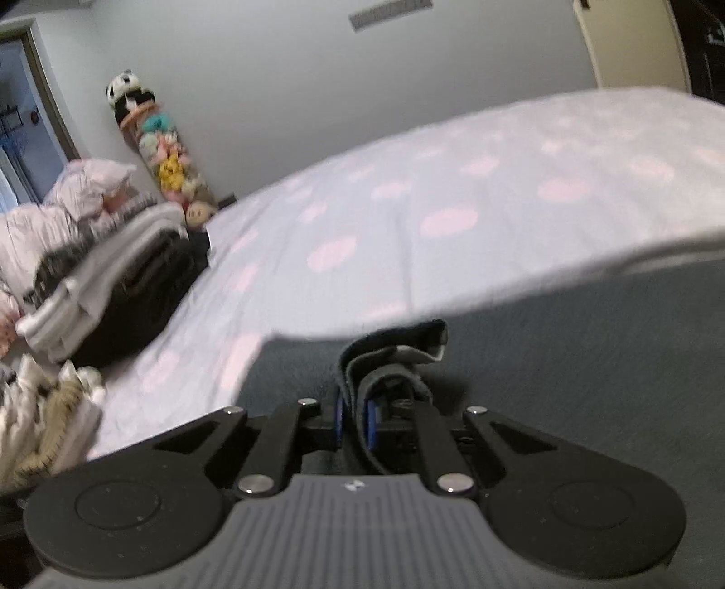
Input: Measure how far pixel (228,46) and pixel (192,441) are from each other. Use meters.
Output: 2.03
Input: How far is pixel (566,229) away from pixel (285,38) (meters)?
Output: 1.77
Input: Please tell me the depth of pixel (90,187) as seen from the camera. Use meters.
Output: 1.12
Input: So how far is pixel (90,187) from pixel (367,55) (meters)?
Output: 1.47
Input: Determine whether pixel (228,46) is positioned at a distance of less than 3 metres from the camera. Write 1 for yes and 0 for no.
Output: 1
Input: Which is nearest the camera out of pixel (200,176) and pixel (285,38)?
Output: pixel (285,38)
